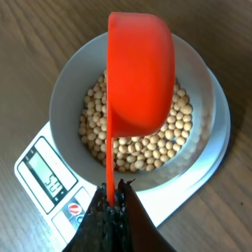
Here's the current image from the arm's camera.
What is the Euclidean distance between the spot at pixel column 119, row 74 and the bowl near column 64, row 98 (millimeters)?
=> 103 millimeters
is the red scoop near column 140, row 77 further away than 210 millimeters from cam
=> No
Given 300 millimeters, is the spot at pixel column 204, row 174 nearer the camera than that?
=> Yes
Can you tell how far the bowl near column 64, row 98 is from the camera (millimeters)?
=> 185 millimeters
